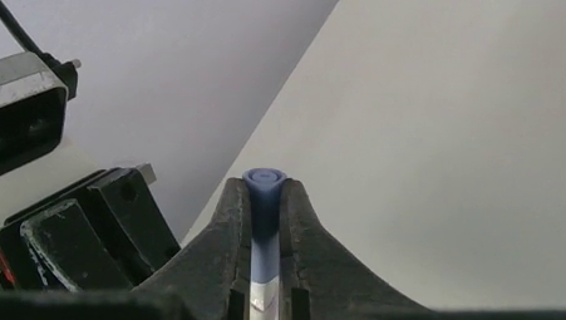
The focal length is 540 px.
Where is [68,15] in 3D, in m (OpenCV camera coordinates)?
(-0.286, -0.192, 0.702)

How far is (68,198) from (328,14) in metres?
0.733

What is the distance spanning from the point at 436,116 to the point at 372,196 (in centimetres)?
10.5

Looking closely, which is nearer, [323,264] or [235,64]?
[323,264]

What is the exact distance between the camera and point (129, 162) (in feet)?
2.571

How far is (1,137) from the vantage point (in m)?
0.201

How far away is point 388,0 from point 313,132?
0.701 feet

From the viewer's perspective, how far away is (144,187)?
0.236 meters

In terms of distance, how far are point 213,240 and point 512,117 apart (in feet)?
1.453

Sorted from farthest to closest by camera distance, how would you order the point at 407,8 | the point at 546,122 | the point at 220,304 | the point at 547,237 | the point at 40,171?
the point at 407,8
the point at 546,122
the point at 547,237
the point at 40,171
the point at 220,304

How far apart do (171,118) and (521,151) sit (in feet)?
1.651

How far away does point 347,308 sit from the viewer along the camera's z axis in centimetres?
7.2

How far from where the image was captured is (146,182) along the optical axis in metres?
0.237

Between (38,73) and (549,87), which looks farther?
(549,87)

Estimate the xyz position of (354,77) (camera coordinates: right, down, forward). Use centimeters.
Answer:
(9.1, -10.7, 69.6)

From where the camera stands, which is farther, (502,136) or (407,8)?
(407,8)

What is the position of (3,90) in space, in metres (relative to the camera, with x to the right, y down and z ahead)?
(-0.103, -0.025, 0.194)

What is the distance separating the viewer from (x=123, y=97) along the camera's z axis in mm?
759

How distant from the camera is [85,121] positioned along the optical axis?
742mm

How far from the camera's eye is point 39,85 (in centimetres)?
20.3

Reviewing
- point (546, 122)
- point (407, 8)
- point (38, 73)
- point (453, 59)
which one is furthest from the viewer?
point (407, 8)

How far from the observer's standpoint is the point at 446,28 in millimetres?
612

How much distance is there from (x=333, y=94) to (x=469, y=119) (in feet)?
0.750
